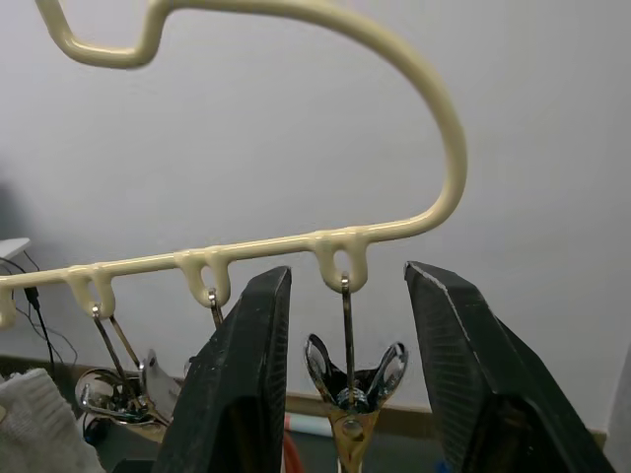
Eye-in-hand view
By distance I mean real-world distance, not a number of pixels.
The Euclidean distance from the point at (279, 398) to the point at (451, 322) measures 0.036 m.
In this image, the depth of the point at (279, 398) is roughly 0.074 m.
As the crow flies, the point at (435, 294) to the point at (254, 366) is 0.042 m.
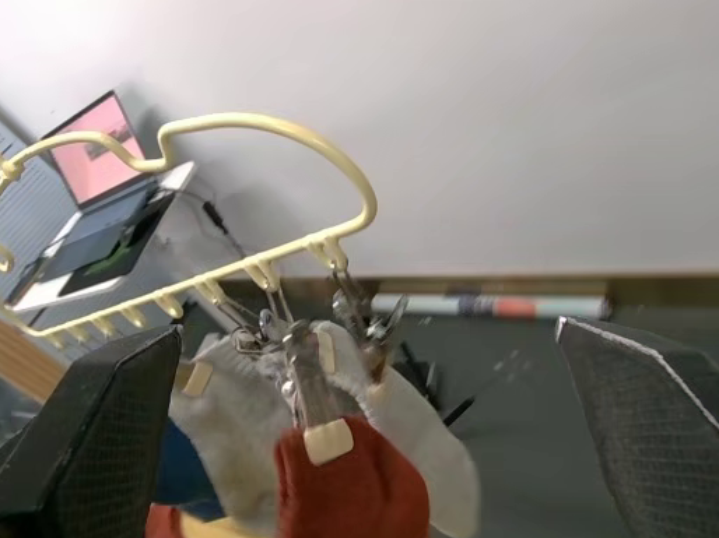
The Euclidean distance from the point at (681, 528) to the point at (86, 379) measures 0.082 m.
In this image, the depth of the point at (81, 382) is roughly 0.071 m.
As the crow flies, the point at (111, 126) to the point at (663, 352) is 1.363 m.
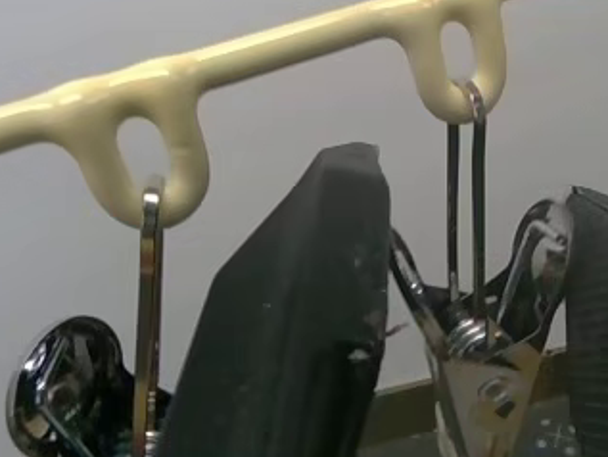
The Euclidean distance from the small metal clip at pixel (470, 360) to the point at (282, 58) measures 0.054 m.
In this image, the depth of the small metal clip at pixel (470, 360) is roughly 0.100 m.
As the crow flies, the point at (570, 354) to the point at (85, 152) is 0.071 m.
